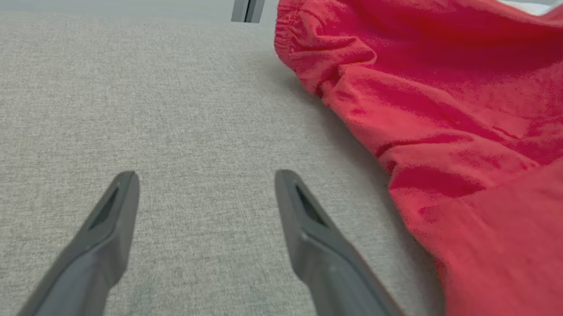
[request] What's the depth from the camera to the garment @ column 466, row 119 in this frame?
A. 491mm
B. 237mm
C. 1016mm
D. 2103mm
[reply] B.
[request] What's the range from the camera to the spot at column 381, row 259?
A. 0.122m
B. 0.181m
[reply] B.
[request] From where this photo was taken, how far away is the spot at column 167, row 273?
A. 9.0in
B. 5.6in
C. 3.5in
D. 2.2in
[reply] B.
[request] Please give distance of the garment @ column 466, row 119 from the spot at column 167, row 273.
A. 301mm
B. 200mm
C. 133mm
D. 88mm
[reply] B.
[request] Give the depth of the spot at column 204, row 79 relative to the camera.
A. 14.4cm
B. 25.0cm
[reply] B.
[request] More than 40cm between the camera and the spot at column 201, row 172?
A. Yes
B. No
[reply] B.
